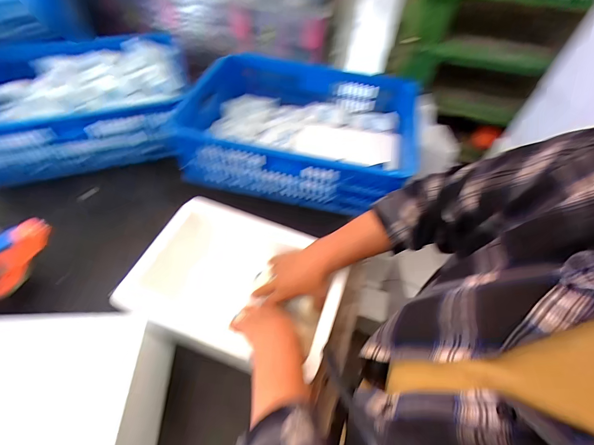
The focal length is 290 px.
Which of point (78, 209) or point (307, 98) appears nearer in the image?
point (78, 209)

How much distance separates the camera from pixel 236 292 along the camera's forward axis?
1.935 feet

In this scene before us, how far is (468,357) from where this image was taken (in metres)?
0.219

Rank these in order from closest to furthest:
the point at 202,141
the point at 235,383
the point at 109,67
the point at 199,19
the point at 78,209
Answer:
the point at 235,383 → the point at 202,141 → the point at 78,209 → the point at 109,67 → the point at 199,19

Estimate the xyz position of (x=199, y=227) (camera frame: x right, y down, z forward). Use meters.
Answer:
(-0.189, 0.010, 0.555)

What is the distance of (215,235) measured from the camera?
0.569 m

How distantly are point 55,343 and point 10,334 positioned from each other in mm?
67

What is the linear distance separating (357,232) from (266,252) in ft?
0.724

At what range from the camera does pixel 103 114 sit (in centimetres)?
74.2

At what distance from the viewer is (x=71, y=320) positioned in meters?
0.430

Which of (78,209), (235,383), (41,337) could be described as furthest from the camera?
(78,209)

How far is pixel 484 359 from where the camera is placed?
20.9cm

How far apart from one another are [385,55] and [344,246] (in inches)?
85.65

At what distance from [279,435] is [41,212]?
2.633ft

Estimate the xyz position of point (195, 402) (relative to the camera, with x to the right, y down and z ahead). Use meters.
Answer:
(-0.195, 0.347, 0.554)

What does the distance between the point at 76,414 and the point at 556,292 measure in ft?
1.793

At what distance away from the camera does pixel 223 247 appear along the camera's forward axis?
1.896 feet

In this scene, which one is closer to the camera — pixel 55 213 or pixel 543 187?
pixel 543 187

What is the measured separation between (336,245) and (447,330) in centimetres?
22.8

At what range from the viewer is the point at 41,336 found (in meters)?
0.421

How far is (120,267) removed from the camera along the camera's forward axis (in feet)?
2.563

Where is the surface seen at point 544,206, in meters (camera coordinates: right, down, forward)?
(0.219, -0.014, 0.253)

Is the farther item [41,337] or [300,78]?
[300,78]
